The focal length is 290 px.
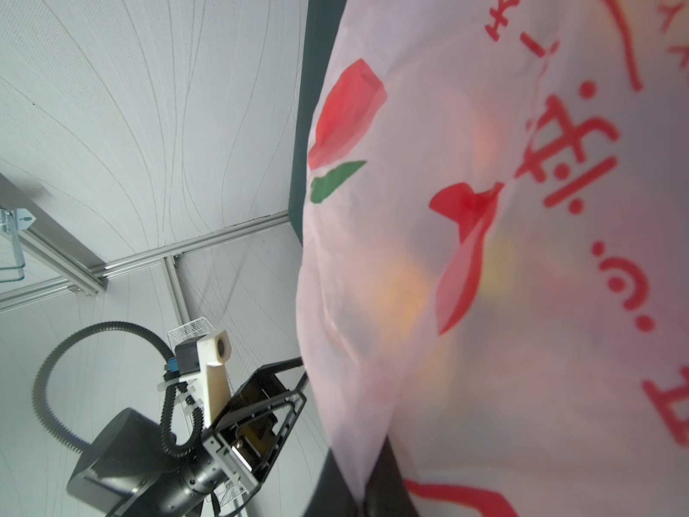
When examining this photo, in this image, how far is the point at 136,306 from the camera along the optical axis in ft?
2.682

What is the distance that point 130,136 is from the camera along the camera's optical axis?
55.1 centimetres

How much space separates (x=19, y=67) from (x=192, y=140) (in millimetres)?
255

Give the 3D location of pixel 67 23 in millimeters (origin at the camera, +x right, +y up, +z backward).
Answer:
(-366, 290, -384)

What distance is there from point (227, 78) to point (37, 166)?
36.2cm

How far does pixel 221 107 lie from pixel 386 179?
60.6 cm

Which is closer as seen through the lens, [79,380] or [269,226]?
[79,380]

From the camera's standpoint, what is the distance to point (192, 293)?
87.2cm

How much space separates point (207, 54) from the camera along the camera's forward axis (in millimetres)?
499

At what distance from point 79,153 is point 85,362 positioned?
0.510 m

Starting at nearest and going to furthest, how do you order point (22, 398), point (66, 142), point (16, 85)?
point (16, 85)
point (66, 142)
point (22, 398)

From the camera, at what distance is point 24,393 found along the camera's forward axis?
70.3 centimetres

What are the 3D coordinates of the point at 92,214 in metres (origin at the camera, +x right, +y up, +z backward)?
(-0.564, 0.092, -0.655)

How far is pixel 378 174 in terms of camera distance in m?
0.119

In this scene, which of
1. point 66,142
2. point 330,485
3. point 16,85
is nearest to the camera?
point 330,485

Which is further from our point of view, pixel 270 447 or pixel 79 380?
pixel 79 380

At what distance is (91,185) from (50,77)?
0.727 feet

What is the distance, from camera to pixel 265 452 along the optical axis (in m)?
0.280

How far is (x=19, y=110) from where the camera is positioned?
43.5 centimetres

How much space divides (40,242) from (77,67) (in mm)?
361

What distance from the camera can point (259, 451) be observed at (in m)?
0.278

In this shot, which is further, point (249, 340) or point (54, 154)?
point (249, 340)

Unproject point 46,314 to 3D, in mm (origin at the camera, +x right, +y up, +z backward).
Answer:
(-773, -135, -765)
